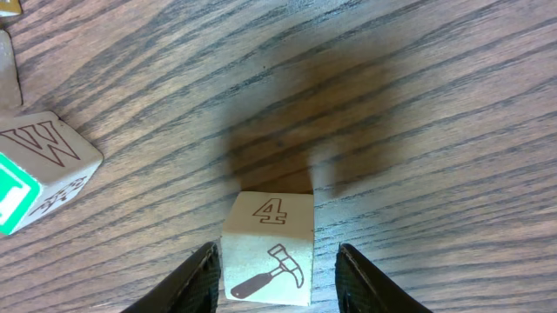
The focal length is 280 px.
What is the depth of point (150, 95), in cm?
10.8
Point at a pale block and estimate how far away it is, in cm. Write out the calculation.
Location: (267, 227)
Opposite edges: (222, 246), (312, 250)
Apparent size = sqrt((312 - 222)^2 + (250 - 246)^2) = 90 px
Physical size: about 2.8 cm
Distance = focal length * physical size / apparent size = 280 * 2.8 / 90 = 8.7 cm
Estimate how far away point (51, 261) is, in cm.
14.4
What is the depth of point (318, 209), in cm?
11.6
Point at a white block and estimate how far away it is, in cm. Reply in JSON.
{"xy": [50, 161], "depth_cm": 10.0}
